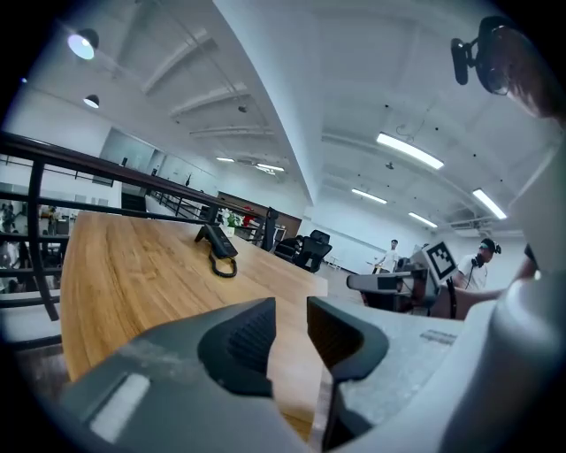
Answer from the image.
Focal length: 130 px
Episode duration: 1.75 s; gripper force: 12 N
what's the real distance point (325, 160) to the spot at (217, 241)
14.9 feet
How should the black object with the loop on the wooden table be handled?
Grip its body gently but firmly
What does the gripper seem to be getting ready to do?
Pick up the black object
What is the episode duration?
The episode duration is 1.75 s.
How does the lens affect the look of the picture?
Fisheye distortion with dark corners
